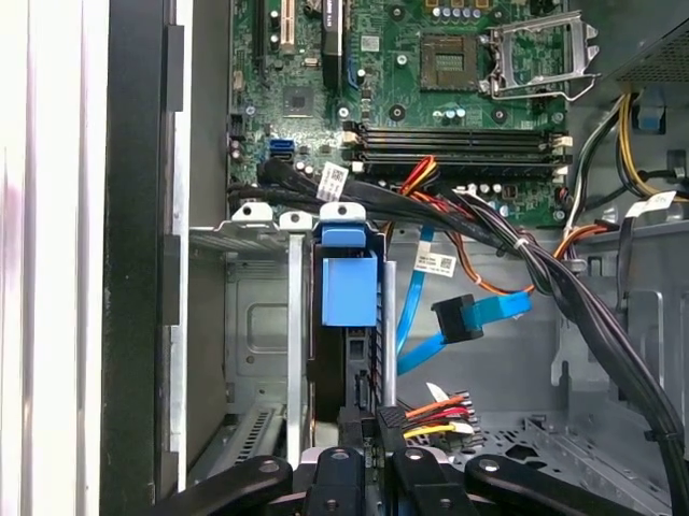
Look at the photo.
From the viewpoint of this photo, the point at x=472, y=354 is 32.1 cm away.
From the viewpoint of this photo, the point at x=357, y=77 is 30.2 cm away.
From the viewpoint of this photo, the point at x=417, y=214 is 24.0 cm away.
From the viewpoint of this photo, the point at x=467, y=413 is 18.5 cm away.
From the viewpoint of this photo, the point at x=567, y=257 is 29.0 cm away.
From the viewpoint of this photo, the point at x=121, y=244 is 14.5 cm away.
